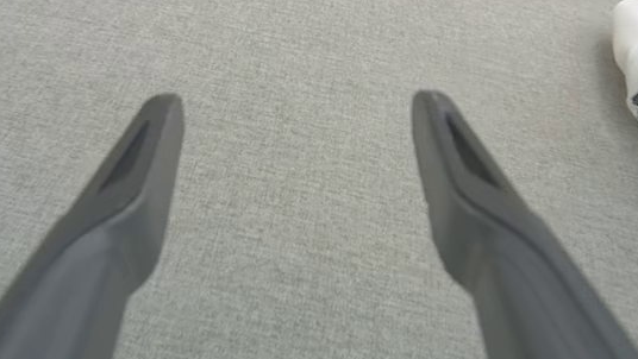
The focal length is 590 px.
Estimate the camera's range to the surface at <306, 69>.
A: 0.174 m B: 0.266 m
B
i need the depth for the surface at <401, 37>
A: 0.298 m B: 0.111 m C: 0.182 m
A
When you look at this photo, can you tell me which of the two, the surface at <55, 168> or the surface at <632, 38>, is positioned farther away from the camera that took it?
A: the surface at <55, 168> B: the surface at <632, 38>
B
Distance of the surface at <28, 326> from the lens?
A: 0.065 m B: 0.030 m C: 0.143 m D: 0.014 m
A
Please report the distance between the lens and the surface at <605, 88>.
A: 0.309 m B: 0.657 m
A
Depth of the surface at <539, 289> from the viewer?
A: 0.049 m B: 0.034 m C: 0.073 m D: 0.107 m
C
